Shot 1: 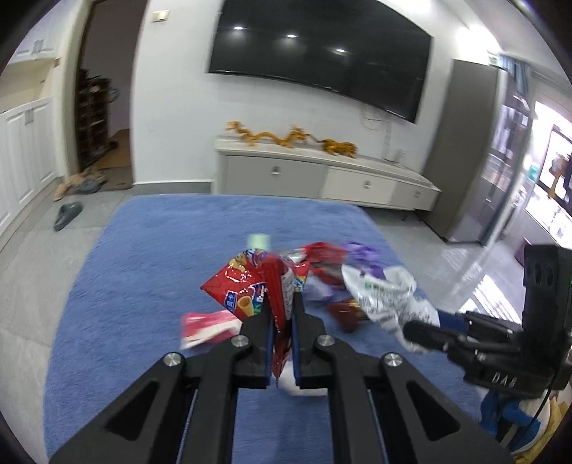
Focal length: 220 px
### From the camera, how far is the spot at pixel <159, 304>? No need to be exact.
Approx. 9 inches.

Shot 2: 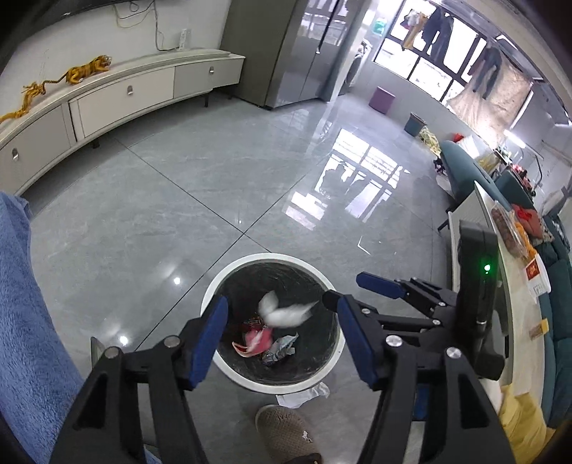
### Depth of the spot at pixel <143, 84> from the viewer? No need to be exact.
Approx. 28 inches.

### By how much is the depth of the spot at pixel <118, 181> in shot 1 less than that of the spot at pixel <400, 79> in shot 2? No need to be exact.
34 inches.

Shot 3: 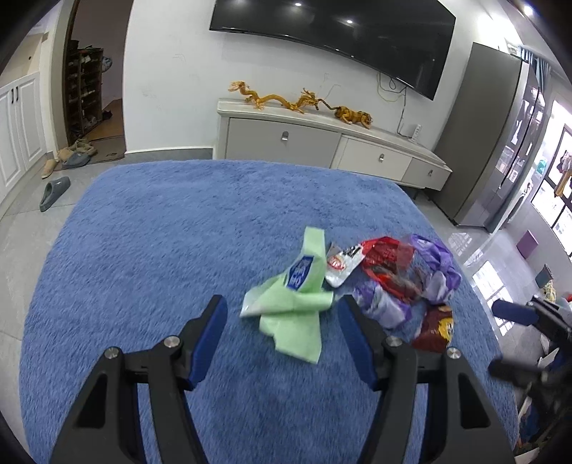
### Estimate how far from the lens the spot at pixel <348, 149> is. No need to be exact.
Approx. 44 inches.

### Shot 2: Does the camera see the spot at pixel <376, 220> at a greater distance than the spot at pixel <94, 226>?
Yes.

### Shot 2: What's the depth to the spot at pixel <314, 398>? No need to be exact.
Approx. 19 inches.

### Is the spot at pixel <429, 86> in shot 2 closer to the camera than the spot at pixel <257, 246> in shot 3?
No.

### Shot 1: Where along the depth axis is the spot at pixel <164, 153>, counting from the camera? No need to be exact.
Approx. 46 inches.

